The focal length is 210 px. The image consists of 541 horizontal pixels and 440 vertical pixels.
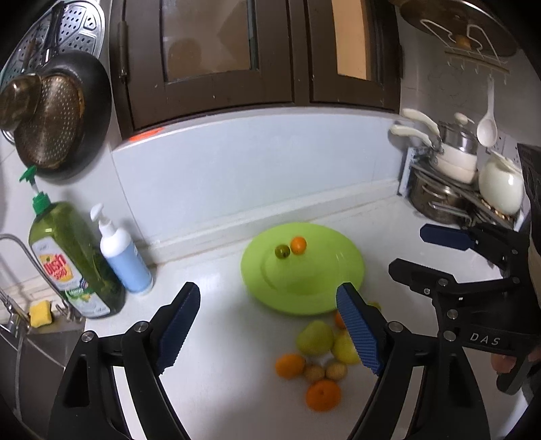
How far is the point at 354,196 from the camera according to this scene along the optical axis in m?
0.51

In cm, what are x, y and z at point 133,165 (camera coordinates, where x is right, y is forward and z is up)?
(-23.0, 29.0, 11.0)

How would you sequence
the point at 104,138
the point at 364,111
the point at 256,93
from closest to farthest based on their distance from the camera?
the point at 104,138, the point at 256,93, the point at 364,111

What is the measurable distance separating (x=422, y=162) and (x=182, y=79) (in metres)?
0.65

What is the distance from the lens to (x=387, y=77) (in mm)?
419

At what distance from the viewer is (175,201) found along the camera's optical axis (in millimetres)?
361

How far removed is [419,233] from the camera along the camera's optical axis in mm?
432

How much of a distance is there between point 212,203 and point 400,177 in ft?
1.93

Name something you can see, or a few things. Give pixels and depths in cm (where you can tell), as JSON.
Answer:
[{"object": "small orange fruit", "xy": [298, 244], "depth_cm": 38.8}, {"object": "rack", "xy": [471, 192]}, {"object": "white pump bottle", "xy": [122, 257], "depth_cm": 27.3}, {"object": "small green fruit", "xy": [281, 251], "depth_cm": 37.8}, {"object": "lime-green plate", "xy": [304, 288], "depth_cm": 33.6}, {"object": "green dish-soap bottle", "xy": [73, 261]}]

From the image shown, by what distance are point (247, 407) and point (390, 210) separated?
570 mm

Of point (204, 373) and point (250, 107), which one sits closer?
point (204, 373)

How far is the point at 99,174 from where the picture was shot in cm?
26.7

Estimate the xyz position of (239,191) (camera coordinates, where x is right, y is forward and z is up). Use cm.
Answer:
(-5.6, 40.2, 7.7)

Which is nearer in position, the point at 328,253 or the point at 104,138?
the point at 104,138

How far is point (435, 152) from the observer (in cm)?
41.5

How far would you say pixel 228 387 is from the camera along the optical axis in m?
0.21

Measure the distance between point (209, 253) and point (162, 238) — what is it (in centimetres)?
10.4

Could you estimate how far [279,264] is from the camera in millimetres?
381
